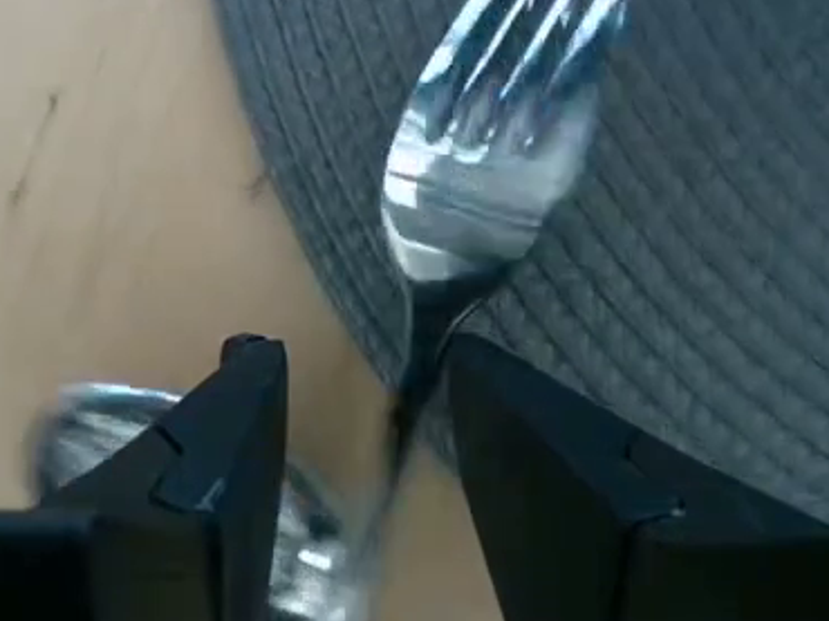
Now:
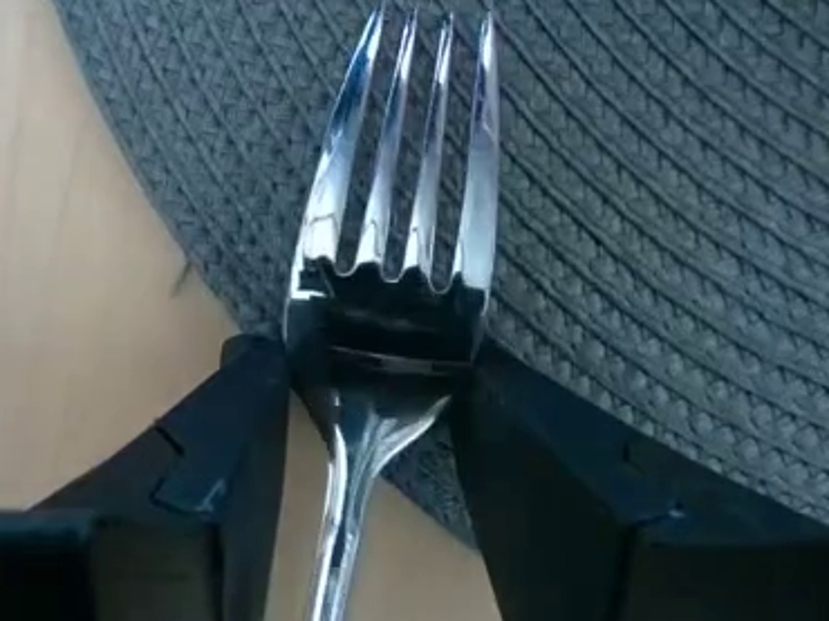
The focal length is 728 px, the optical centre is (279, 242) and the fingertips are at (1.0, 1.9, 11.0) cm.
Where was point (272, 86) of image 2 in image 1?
[374, 30]
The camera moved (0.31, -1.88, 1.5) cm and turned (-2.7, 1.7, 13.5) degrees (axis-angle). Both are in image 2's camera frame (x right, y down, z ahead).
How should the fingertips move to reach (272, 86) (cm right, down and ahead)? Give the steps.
In image 1: (374, 30)
Lens distortion: small
Without the rotation = (374, 30) rotated by (2.7, -1.7, -13.5) degrees = (297, -21)
Disparity in y = -21 − 86 = -107 px
Pixels from centre = -21 − 242 = -263 px
Depth = (focal length × move down − pixels from centre × move ahead) / disparity = (728 × (-1.88) − (-263) × 1.5) / (-107) = (-1368.64 − (-394.5)) / (-107) = -974.14 / (-107) = 9.1 cm
Right of the camera = (x − centre x) × depth / focal length = (272 − 279) × 9.1 / 728 = -0.1 cm
Down from the camera = (y − centre y) × depth / focal length = (86 − 242) × 9.1 / 728 = -1.9 cm
Offset = (right, down, depth) − fingertips = (-0.1, -1.9, 9.1) − (1.0, 1.9, 11.0) = (-1.1, -3.8, -1.9) cm
Is that point where the fingertips would close? no
